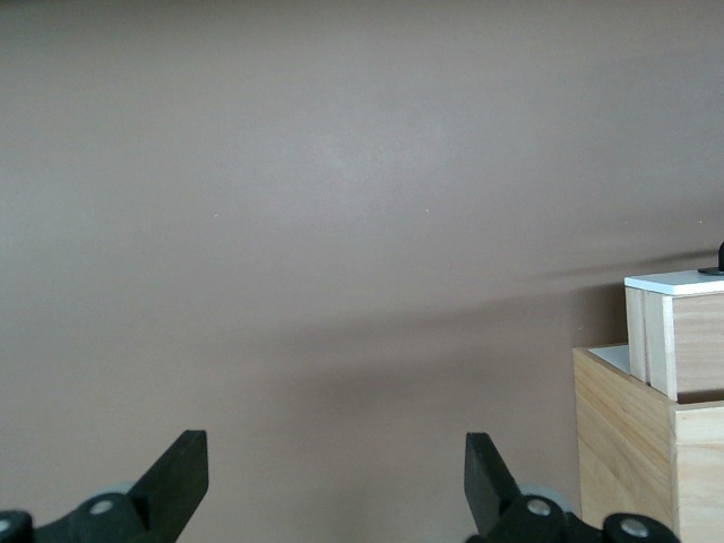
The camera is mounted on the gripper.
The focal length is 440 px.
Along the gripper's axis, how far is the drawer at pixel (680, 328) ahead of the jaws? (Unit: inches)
9.1 in
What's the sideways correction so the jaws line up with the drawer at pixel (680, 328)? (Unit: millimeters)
right 297 mm
